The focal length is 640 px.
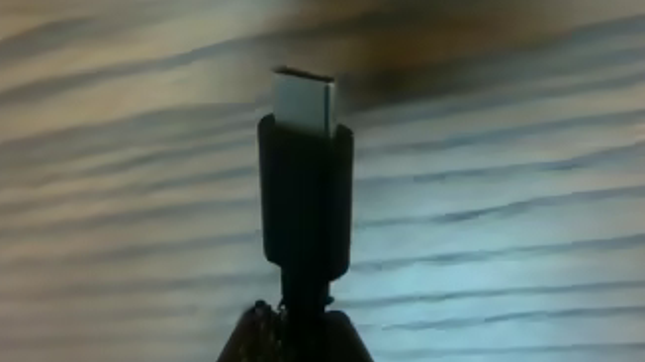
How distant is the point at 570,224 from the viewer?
0.456 feet

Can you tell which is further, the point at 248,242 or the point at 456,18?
the point at 248,242

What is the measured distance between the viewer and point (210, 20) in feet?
0.439

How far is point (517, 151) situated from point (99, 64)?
0.305ft

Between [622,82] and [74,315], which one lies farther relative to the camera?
[74,315]

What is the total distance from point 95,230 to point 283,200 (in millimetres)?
83

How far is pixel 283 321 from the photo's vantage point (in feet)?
0.286

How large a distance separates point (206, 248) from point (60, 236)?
1.50 inches

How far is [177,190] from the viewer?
0.495ft

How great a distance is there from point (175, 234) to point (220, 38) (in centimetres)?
4.9

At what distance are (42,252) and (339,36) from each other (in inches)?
3.70

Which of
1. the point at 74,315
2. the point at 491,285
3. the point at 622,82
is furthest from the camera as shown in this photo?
the point at 74,315

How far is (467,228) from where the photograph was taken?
14.3cm

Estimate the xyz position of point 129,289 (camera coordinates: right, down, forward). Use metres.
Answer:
(-0.048, 0.027, 0.163)

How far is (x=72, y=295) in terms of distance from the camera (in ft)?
0.548

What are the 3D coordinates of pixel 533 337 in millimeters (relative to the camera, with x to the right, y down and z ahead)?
(48, 35, 151)

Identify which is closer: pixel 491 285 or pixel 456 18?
pixel 456 18

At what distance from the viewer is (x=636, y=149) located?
13.1 cm

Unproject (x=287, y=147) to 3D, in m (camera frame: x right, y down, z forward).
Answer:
(-0.005, -0.005, 0.090)

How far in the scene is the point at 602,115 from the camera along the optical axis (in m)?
0.129

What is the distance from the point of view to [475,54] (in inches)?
5.05

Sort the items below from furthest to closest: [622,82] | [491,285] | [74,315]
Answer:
[74,315]
[491,285]
[622,82]

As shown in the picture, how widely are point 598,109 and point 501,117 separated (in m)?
0.019
